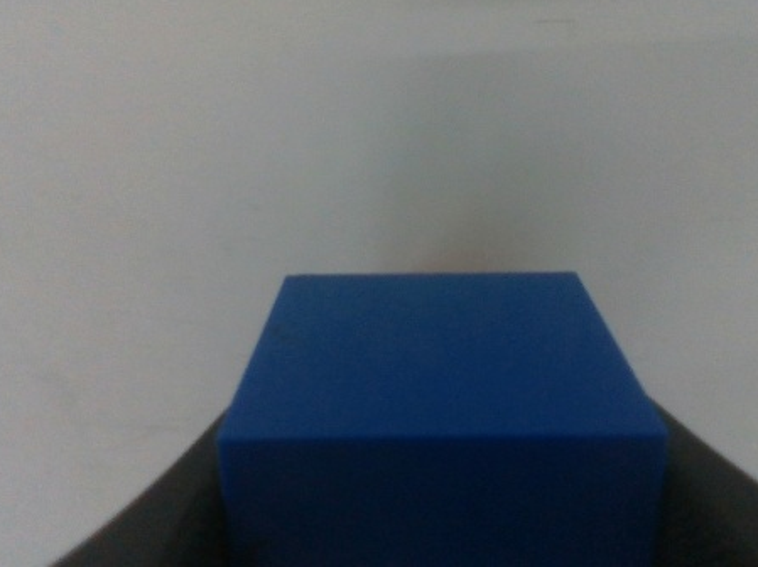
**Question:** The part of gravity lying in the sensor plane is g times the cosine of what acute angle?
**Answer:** 86°

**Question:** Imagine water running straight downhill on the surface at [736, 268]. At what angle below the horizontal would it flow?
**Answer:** 0°

